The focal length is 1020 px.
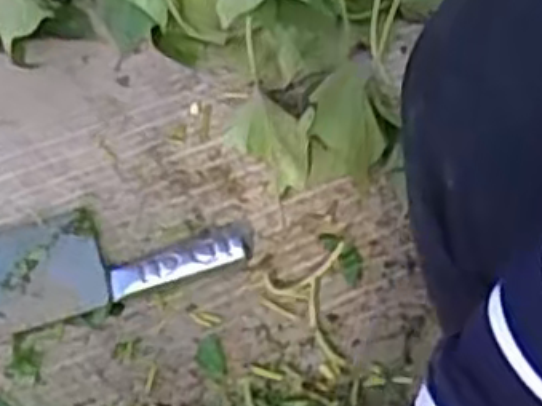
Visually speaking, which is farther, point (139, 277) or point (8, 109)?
point (8, 109)

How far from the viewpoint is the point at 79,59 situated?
36.37 inches

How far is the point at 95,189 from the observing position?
0.853 metres

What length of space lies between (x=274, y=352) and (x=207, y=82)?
0.261 m

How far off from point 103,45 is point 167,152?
0.429 feet

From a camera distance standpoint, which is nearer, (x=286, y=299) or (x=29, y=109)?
(x=286, y=299)

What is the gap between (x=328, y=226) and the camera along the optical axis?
844 mm

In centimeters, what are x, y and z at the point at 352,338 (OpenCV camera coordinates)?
(6.3, 10.5, 79.0)

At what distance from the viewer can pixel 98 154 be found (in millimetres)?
874

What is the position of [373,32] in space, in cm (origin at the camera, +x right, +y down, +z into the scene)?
(9.7, -16.1, 96.7)

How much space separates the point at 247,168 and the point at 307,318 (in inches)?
5.78

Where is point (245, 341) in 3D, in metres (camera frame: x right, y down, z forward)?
(-0.020, 0.107, 0.785)

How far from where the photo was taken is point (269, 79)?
0.916 metres

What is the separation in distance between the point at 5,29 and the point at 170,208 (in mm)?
208

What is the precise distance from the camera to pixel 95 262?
0.792 metres

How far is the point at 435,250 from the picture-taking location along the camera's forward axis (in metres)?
0.421

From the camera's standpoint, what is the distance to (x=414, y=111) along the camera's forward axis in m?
0.416

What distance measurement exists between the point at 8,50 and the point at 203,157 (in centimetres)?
19.1

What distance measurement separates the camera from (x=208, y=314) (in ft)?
2.610

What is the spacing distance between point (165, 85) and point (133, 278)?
196 millimetres
